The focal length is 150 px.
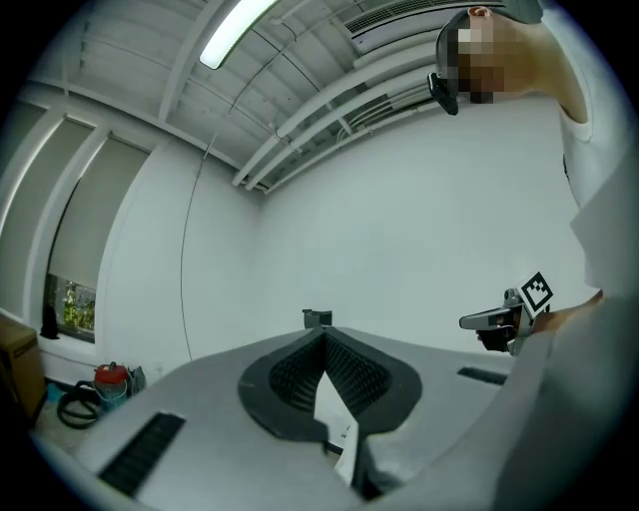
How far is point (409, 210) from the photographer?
2.641 ft

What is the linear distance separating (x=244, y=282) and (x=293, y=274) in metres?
0.781

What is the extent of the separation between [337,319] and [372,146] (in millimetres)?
1400

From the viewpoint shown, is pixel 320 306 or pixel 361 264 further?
pixel 320 306

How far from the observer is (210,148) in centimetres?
133.9

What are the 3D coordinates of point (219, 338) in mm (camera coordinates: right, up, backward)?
(-1048, -912, -1272)

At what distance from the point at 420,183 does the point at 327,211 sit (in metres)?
0.711

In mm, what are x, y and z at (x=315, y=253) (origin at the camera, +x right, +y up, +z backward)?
(-39, -12, -1178)

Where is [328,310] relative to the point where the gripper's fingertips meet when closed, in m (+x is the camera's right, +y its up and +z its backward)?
(0.052, -0.343, -0.853)

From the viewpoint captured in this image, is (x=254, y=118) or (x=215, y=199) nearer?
(x=254, y=118)

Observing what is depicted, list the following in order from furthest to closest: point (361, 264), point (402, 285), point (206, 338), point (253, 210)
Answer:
point (253, 210), point (206, 338), point (361, 264), point (402, 285)

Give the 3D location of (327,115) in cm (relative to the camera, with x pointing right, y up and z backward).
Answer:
(6.7, 113.7, -100.5)

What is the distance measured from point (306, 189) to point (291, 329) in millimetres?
1337

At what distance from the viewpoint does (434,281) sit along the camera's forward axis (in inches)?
24.98

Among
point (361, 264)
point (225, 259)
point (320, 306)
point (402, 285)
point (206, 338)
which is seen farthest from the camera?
point (225, 259)

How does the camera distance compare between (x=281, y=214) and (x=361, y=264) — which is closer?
(x=361, y=264)

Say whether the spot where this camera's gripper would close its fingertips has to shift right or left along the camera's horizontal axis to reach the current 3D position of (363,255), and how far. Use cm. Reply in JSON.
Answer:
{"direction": "right", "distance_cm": 26.7}

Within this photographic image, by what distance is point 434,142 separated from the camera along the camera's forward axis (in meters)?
0.770

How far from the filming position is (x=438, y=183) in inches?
28.33

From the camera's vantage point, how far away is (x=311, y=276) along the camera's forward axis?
1.139 metres

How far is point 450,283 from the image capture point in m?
0.583

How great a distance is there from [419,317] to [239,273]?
174.8cm

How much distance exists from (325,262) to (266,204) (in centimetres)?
142.1

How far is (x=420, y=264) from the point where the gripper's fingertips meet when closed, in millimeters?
783

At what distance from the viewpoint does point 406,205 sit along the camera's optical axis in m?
0.823

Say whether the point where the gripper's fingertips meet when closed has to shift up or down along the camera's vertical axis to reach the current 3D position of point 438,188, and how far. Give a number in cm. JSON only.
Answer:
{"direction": "up", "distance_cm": 42.7}

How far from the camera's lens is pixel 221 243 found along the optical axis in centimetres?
153.0
